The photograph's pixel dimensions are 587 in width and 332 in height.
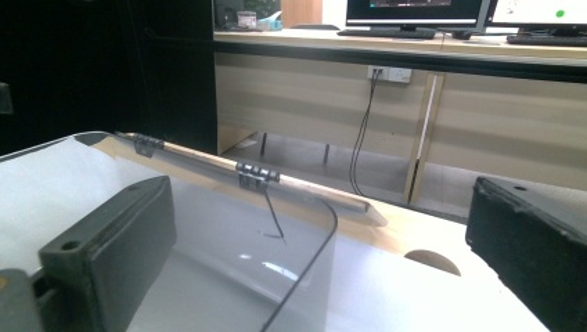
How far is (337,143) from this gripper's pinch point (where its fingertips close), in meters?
1.389

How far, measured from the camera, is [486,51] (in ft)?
3.348

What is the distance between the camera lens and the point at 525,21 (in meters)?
1.200

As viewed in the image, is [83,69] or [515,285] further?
[83,69]

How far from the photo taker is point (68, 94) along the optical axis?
117.6cm

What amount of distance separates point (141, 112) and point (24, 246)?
4.294ft

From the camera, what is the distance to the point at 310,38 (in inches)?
47.64

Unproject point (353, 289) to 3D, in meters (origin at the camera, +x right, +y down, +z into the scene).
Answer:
(0.046, 0.093, 0.225)

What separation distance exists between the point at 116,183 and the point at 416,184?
4.451 feet

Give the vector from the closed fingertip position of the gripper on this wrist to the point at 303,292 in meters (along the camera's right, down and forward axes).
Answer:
(-0.004, 0.043, 0.008)

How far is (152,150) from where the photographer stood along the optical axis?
0.757 ft

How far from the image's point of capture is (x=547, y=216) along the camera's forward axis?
0.064 m

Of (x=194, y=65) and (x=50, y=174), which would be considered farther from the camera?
(x=194, y=65)

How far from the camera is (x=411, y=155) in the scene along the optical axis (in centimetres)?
134.6

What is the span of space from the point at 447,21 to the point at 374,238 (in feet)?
4.626

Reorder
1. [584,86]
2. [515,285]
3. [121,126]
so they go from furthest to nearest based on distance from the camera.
[121,126] → [584,86] → [515,285]

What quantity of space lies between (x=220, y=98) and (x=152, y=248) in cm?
171.9

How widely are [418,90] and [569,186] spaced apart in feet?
2.157

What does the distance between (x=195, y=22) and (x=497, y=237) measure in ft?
4.219

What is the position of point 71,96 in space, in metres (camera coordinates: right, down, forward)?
(-0.878, -0.278, 1.184)

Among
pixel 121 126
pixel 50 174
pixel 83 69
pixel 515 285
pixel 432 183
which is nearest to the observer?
pixel 515 285

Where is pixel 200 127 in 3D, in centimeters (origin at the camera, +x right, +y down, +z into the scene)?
(-42.2, -17.5, 137.4)

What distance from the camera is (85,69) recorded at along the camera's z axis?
1203 millimetres

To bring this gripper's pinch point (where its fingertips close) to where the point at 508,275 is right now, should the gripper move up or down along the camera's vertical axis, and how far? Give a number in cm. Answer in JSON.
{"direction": "down", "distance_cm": 1.9}

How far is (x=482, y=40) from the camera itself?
116.3 centimetres

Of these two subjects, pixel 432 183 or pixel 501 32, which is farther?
pixel 432 183

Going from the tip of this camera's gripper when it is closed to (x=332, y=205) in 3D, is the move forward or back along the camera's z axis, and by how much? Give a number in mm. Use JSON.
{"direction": "forward", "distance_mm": 51}
